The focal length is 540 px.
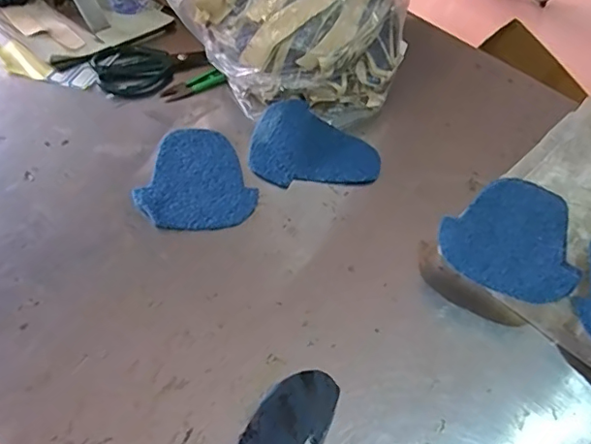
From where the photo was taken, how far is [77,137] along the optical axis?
0.656 m

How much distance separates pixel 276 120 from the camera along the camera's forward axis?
66.7 centimetres

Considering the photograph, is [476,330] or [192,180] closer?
[476,330]

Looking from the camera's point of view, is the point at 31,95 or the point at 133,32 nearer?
the point at 31,95

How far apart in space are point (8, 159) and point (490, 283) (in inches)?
21.11

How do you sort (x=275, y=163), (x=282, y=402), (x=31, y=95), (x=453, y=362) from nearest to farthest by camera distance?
(x=282, y=402) < (x=453, y=362) < (x=275, y=163) < (x=31, y=95)

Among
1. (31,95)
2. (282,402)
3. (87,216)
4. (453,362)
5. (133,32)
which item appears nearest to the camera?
(282,402)

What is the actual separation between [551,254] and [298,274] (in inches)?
9.70

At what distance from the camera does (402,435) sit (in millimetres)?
434

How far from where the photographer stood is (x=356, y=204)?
0.612 m

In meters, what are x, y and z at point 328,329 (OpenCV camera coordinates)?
(0.031, 0.098, 0.496)

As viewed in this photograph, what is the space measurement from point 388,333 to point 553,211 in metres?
0.234

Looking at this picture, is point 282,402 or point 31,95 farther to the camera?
point 31,95

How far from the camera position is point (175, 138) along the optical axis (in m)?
0.658

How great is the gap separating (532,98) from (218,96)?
0.447 meters

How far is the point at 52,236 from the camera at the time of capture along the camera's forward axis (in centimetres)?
54.7

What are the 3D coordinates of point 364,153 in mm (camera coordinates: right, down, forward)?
(85, -84, 664)

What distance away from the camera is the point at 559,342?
500 millimetres

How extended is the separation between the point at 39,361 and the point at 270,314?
20.1 centimetres

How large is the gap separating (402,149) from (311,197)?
6.17 inches

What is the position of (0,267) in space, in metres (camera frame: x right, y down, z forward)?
(-0.281, 0.043, 0.515)

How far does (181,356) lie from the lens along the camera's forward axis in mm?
467

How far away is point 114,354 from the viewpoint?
46.4cm
